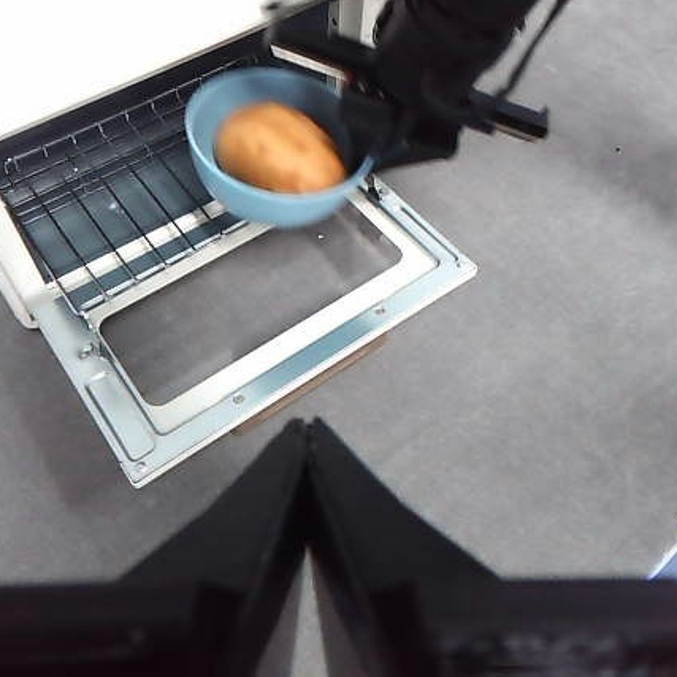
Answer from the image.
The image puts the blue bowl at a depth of 50.6 cm.
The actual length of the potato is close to 9.0 cm.
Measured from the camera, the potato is 46.8 cm away.
